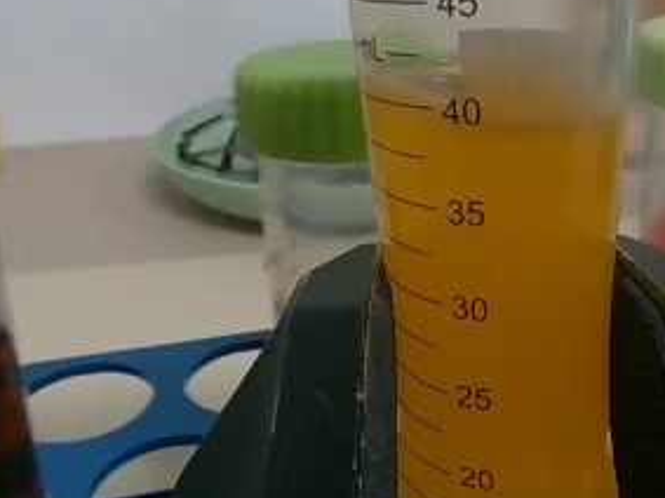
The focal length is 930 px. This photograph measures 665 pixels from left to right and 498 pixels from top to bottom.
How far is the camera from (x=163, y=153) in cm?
45.3

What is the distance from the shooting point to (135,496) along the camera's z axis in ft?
0.62

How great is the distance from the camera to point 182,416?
19.6 cm

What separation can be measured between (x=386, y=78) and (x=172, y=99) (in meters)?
0.47

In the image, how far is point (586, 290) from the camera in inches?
3.46

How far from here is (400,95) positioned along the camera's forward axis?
3.34 inches

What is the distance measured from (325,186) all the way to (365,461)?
8.9 cm

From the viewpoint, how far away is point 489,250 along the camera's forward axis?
0.09 m

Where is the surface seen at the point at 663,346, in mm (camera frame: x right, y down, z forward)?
(27, 8, 75)

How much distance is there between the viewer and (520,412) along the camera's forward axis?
91 mm

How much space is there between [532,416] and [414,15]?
4.0cm

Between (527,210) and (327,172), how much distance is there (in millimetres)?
69

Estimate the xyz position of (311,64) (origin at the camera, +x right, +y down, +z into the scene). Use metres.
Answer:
(-0.003, -0.030, 0.151)

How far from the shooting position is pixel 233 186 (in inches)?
15.74

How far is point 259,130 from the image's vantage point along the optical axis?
5.79 inches

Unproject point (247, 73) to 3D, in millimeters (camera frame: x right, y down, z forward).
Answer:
(-13, -27, 145)

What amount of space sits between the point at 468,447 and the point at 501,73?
0.04 m
